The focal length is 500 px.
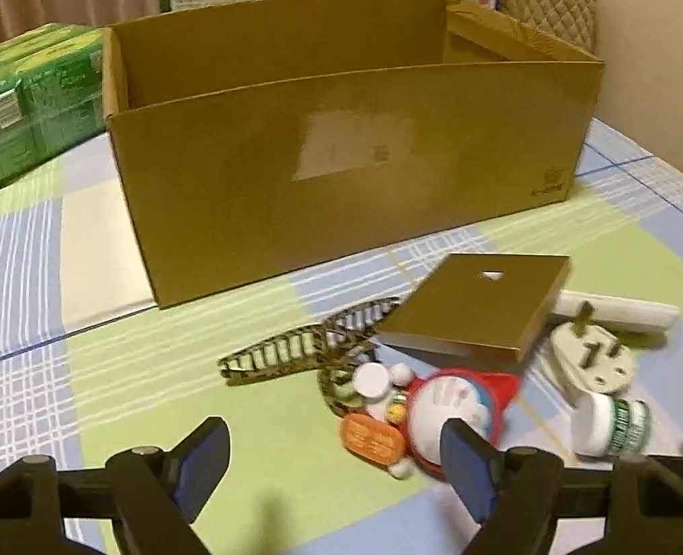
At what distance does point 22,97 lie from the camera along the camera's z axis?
370 mm

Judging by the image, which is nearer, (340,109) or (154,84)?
(340,109)

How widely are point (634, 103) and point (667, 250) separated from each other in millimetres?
752

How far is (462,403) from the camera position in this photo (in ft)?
0.642

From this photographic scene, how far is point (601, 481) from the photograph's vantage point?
0.085 metres

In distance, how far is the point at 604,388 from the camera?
9.08 inches

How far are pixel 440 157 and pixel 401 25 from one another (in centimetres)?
22.6

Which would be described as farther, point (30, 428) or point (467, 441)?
point (30, 428)

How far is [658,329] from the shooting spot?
257 mm

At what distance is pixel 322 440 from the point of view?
0.755 ft

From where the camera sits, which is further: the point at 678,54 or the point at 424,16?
the point at 678,54

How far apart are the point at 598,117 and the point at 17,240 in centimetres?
112.4

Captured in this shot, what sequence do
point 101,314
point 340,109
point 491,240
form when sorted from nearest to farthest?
point 340,109
point 101,314
point 491,240

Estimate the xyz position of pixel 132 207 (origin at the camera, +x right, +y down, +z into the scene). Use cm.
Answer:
(-10.6, -3.6, 23.9)

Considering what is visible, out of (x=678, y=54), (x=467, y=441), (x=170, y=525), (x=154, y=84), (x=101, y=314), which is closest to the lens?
(x=170, y=525)

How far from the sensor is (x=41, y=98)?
388 millimetres

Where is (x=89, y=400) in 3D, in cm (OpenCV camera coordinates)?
(-13.6, 6.5, 24.1)

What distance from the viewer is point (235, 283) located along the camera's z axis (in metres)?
0.303

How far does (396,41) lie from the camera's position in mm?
460

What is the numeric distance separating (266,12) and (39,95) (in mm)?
222

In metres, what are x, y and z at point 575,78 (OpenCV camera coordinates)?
(0.163, -0.141, 0.305)

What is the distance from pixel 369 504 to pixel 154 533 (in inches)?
6.19

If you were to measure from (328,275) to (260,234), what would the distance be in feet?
0.181
